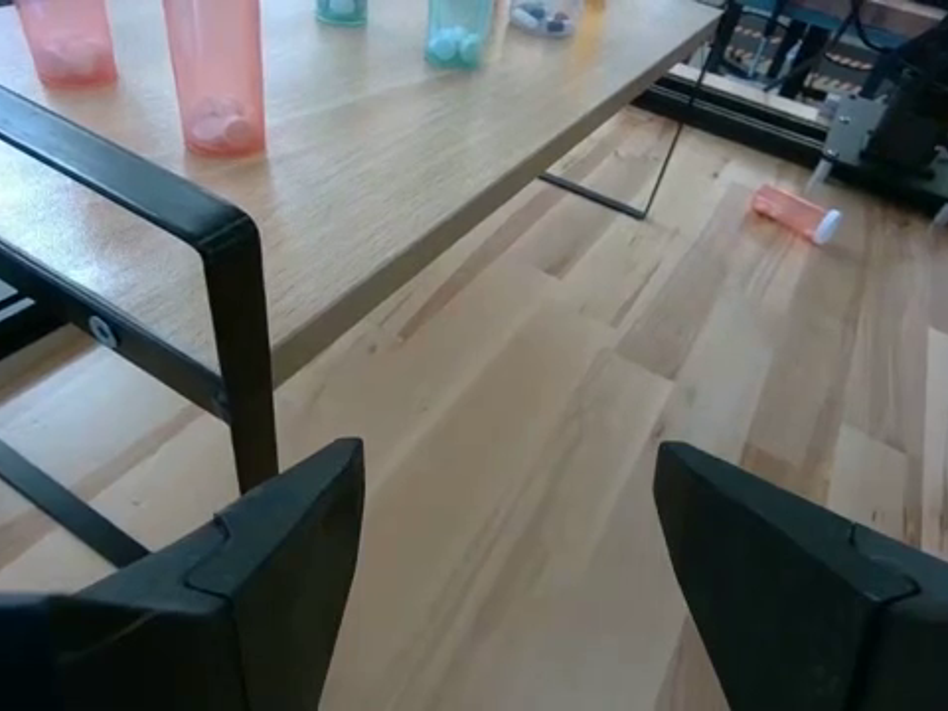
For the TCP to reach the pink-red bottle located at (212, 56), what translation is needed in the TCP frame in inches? left: 3.0, up: 2.9, forward: 3.5
